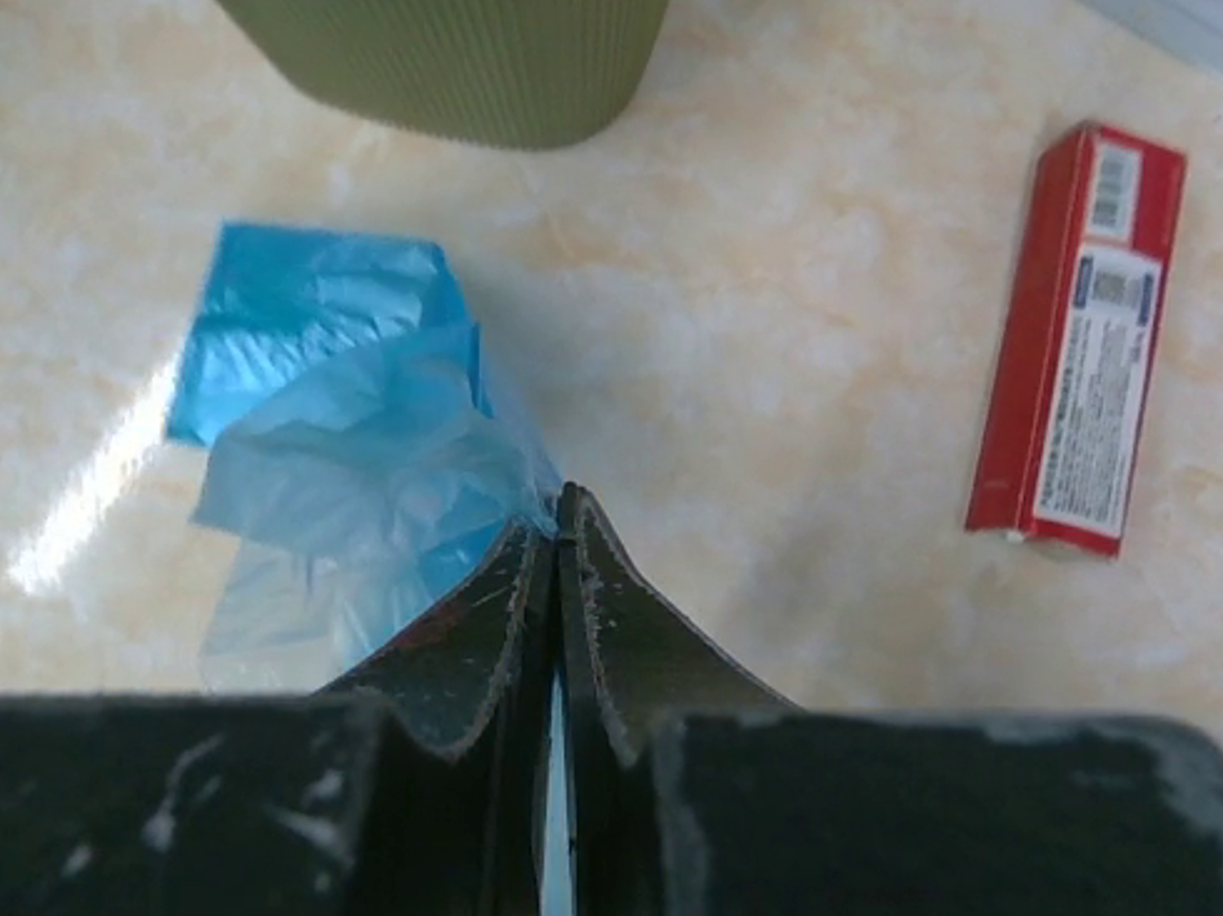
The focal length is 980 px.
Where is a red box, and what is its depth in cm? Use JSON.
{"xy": [1064, 423], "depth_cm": 39.7}
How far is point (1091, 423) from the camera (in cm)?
39.5
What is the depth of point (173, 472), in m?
0.455
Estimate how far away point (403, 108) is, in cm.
45.2
